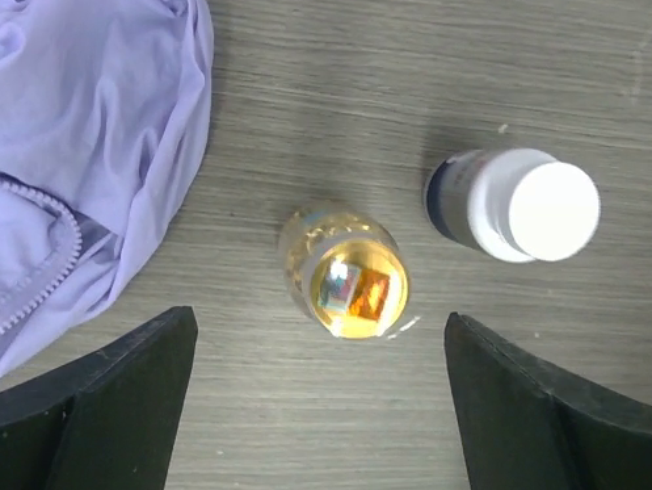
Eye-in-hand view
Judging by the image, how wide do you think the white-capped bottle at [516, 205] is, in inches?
1.9 inches
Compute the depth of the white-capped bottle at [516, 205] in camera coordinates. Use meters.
0.196 meters
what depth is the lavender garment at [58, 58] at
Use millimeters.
206 millimeters
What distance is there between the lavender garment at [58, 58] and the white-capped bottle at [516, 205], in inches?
7.5 inches
